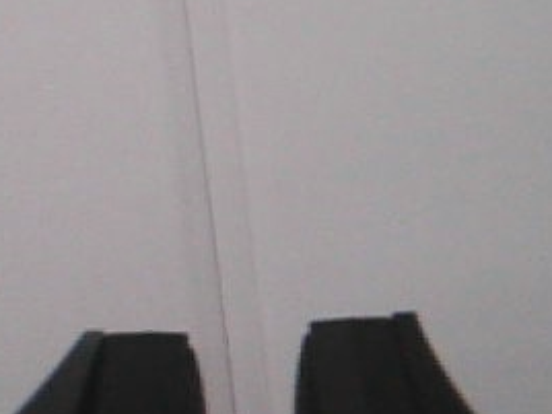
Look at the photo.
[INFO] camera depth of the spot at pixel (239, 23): 69.2 cm.
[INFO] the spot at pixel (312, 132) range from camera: 72.0 cm.
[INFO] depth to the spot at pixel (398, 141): 73.2 cm.
